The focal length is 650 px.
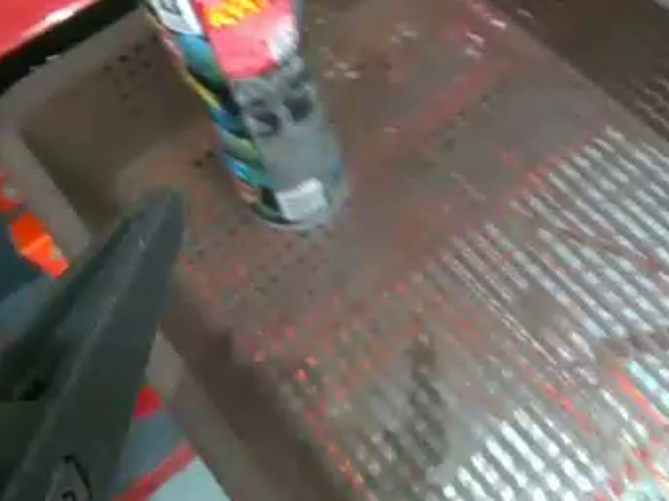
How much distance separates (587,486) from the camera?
1.187ft

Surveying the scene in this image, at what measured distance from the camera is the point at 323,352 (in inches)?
15.82

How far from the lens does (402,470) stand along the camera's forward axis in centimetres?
37.2

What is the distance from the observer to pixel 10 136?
1.178 feet

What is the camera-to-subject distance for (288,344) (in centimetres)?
40.4

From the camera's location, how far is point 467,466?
0.370 m

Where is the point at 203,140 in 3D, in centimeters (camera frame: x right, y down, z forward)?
(-9.0, -7.7, 45.5)

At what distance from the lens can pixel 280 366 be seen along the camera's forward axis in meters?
0.400

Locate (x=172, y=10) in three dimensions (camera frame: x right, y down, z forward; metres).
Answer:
(-0.061, -0.092, 0.247)

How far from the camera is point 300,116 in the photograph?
1.070 ft

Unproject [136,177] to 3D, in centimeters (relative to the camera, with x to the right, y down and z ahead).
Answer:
(-13.0, -4.9, 43.9)

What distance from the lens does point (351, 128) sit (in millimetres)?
460
